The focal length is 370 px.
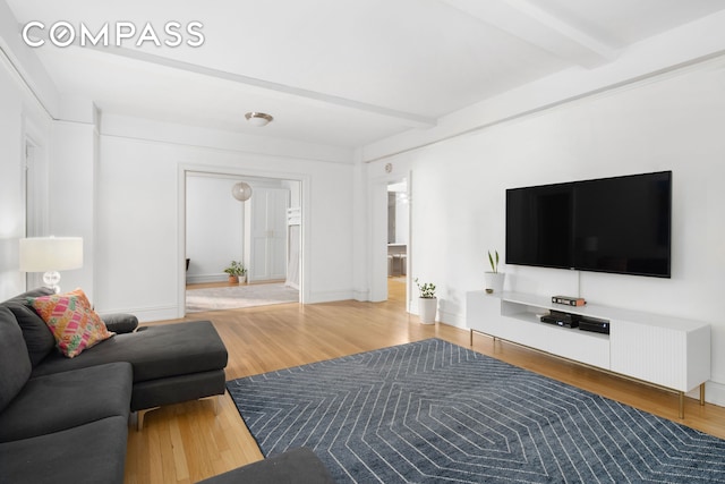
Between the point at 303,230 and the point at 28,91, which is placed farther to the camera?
the point at 303,230

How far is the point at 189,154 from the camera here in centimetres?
532

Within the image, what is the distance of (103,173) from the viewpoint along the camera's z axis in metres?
4.78

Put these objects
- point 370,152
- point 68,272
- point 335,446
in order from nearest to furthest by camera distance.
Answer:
point 335,446 → point 68,272 → point 370,152

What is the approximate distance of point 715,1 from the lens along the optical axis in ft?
8.02

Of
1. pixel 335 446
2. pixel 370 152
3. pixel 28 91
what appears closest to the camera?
pixel 335 446

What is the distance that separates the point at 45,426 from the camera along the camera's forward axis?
154 centimetres

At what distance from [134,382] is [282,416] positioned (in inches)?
37.1

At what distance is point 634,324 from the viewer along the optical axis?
2.69 m

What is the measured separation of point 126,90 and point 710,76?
5.20 metres

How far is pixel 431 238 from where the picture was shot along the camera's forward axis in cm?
523

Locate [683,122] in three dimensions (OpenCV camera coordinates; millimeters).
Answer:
(2434, -902, 2836)

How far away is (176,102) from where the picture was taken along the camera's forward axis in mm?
4328

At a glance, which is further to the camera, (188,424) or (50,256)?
(50,256)

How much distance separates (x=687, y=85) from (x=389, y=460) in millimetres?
3394

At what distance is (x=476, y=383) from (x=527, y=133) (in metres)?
2.62

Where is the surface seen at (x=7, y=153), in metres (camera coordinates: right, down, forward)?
(-2.56, -0.64, 2.70)

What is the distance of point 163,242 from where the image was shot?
515 centimetres

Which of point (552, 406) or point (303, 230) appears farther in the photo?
point (303, 230)

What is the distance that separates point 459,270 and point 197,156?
3.98 metres

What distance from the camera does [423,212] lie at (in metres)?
5.35

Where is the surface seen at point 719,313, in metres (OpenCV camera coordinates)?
(2.55, 0.51, 2.67)

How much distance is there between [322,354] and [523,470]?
2.20m
